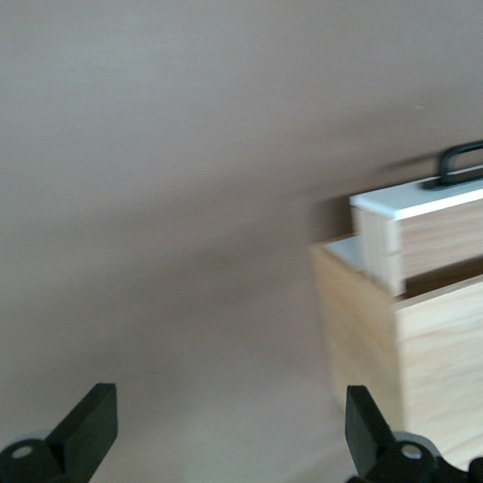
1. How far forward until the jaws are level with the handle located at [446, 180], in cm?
23 cm forward.
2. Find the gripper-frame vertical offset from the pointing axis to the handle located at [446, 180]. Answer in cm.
For the arm to point straight at the handle located at [446, 180], its up/down shift in the end effector's frame is 11 cm up.
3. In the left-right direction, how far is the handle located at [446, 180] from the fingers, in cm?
Roughly 20 cm right for the handle located at [446, 180].
